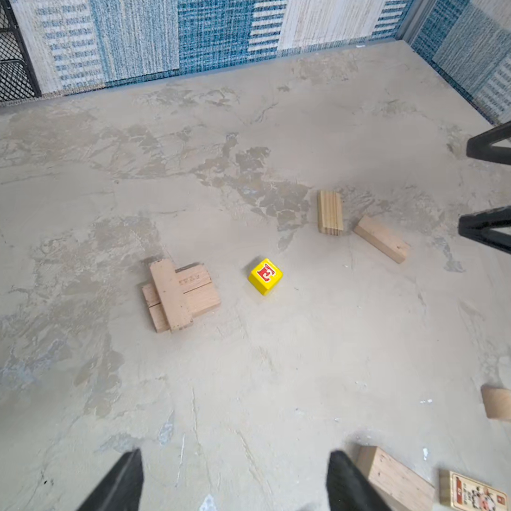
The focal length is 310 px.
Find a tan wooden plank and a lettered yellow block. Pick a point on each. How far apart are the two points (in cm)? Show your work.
Tan wooden plank: pixel (165, 277), depth ≈ 33.6 cm
Lettered yellow block: pixel (267, 274), depth ≈ 36.7 cm
Offset in the image plane ≈ 11.3 cm
Depth offset = 36.7 - 33.6 = 3.1 cm
Distance = √(offset in the image plane² + depth offset²) = √(11.3² + 3.1²) = 11.7 cm
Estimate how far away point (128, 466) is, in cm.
8.2
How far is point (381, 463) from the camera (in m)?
0.29
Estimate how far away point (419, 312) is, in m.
0.40
